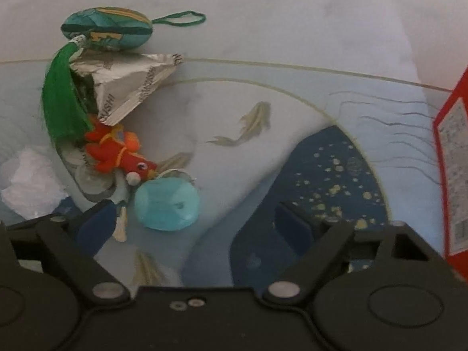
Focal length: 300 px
Imagine wiping the image blank with a sideways stroke beginning at the left border. Does the orange plush fish vanish ahead of the centre point?
yes
Which thirds line could the orange plush fish reach without crossing the centre of the frame: right or left?
left
